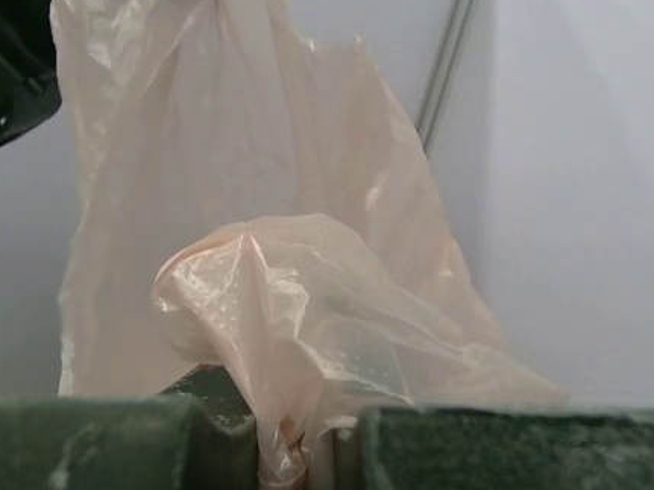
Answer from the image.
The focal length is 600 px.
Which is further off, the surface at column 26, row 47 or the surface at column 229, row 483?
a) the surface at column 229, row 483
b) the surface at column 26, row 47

b)

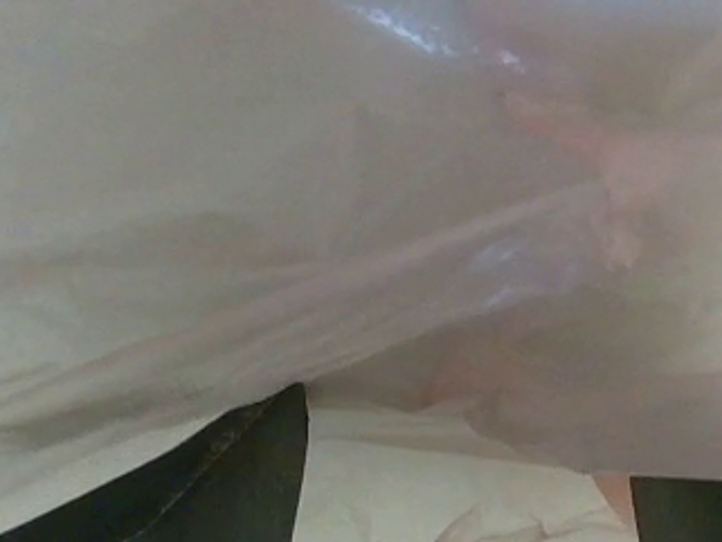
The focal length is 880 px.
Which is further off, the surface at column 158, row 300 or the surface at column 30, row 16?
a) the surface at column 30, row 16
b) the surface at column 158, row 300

b)

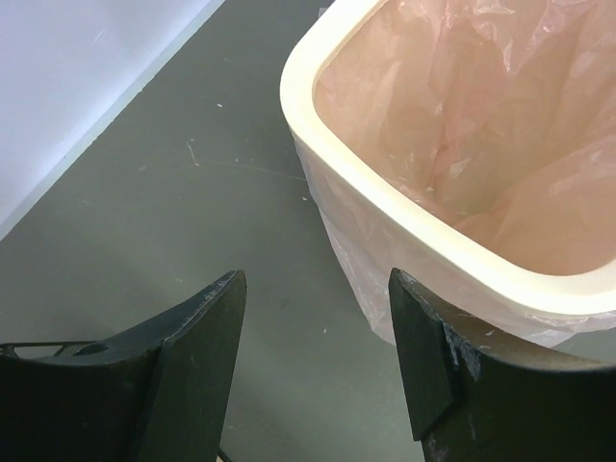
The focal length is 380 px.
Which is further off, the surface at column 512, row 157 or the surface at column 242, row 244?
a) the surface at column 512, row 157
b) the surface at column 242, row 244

b)

